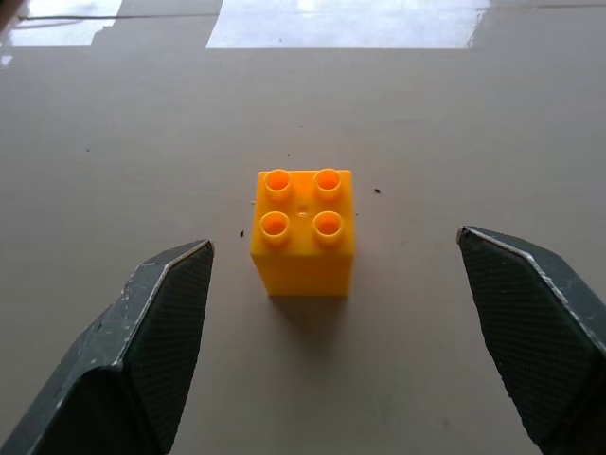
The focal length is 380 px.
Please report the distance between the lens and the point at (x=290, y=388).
125 mm

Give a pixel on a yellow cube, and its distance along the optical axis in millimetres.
(x=303, y=234), 116 mm

